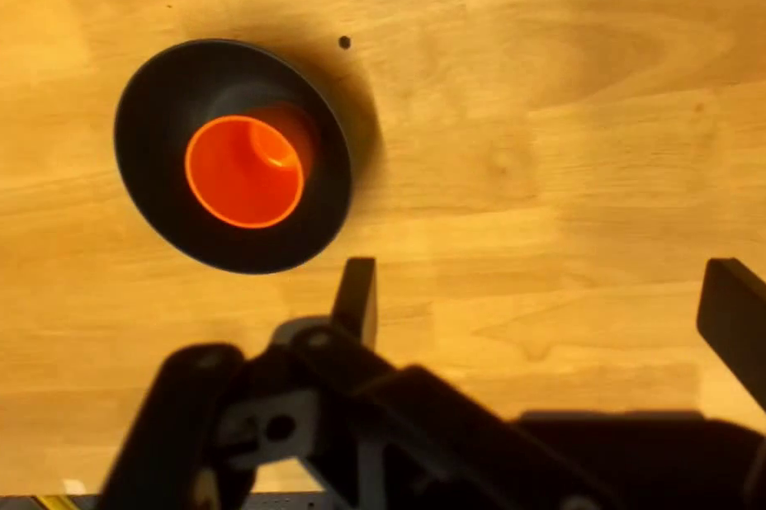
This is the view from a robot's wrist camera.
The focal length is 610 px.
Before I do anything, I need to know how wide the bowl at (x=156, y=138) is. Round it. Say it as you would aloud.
Seventeen centimetres.
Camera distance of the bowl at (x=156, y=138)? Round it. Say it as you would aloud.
Forty-five centimetres.
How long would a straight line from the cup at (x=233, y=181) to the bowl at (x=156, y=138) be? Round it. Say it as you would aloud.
Six centimetres.
